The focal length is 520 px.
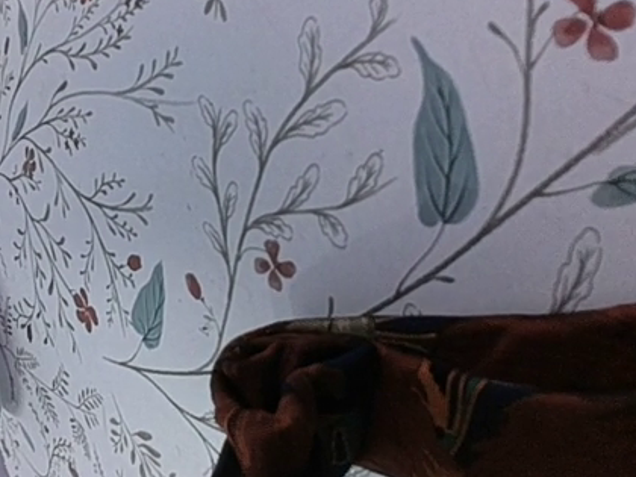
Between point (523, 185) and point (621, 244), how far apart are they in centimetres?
2.0

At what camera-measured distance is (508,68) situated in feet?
0.27

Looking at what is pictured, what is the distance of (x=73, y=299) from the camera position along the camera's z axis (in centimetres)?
19.9

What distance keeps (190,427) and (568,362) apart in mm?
124

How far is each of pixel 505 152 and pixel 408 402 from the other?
49mm

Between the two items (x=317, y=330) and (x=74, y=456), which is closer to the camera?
(x=317, y=330)

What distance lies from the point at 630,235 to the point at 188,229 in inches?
4.37

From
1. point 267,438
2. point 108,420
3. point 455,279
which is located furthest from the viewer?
point 108,420

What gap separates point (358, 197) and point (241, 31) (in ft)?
0.17

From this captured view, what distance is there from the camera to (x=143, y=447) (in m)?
0.18

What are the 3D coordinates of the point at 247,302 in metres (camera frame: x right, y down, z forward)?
(-0.018, 0.017, 0.132)

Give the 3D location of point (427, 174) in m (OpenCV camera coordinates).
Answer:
(0.021, -0.012, 0.096)

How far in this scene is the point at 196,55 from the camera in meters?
0.13

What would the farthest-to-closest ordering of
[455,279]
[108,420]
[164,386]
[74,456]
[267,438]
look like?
[74,456], [108,420], [164,386], [455,279], [267,438]

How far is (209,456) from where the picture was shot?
15.6 cm

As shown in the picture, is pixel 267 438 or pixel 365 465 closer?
pixel 267 438

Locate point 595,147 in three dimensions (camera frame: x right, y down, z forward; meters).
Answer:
(0.046, -0.014, 0.076)

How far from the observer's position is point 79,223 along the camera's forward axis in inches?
7.25

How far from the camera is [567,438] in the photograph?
2.82 inches

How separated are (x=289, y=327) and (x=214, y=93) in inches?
2.45

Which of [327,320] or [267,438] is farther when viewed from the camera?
[327,320]

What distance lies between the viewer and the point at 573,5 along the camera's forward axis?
7.3 cm

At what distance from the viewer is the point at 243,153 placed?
125 mm
